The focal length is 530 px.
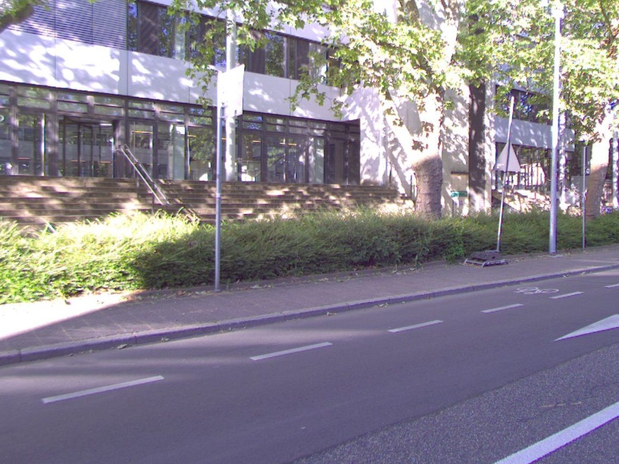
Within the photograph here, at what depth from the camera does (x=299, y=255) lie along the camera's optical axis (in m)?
10.3

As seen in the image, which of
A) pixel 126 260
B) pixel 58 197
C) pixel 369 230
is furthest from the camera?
pixel 58 197

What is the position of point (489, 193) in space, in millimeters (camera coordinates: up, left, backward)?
(1892, -9129, -26362)

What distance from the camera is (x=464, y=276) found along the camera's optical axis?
10786mm

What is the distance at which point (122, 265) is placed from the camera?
829cm

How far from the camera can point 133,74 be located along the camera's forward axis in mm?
20788

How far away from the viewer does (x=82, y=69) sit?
19754 mm

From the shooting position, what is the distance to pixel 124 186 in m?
16.2

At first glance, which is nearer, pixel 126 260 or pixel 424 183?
pixel 126 260

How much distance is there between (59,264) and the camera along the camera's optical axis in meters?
7.93

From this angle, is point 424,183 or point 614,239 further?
point 614,239

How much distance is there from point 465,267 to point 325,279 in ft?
12.0

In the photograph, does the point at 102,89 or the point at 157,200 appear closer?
the point at 157,200

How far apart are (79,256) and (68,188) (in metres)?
8.16

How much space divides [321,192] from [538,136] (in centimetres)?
2400

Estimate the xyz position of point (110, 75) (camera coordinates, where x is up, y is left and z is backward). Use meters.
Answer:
(5.70, 7.50, -20.31)

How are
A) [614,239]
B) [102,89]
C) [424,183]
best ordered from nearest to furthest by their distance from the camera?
[424,183]
[614,239]
[102,89]

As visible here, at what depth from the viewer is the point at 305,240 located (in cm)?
1056

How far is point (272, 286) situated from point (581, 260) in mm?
8987

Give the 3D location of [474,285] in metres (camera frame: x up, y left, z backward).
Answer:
(-0.97, -3.13, -10.00)

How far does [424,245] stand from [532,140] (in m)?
29.0

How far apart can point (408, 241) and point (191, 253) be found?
4.96 m

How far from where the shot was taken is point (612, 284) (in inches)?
392
